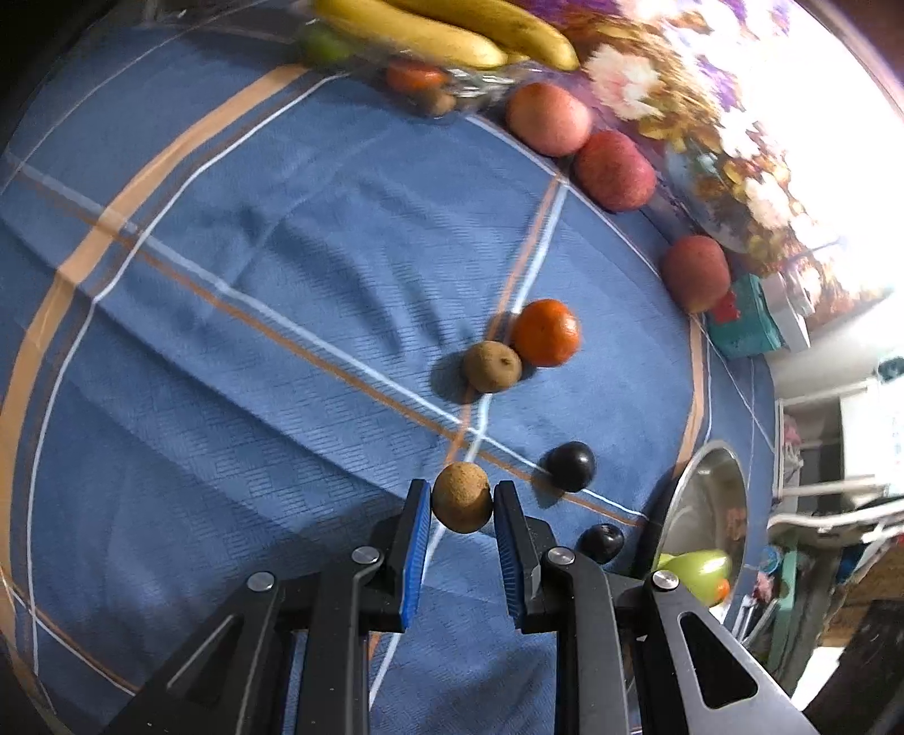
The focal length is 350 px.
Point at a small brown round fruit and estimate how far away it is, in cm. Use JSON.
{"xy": [461, 496], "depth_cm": 11.7}
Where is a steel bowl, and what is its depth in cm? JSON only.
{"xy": [718, 469], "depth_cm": 26.3}
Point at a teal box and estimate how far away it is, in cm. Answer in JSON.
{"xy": [745, 316], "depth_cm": 28.4}
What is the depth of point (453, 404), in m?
0.165
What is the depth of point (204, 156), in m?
0.119
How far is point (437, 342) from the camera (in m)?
0.167
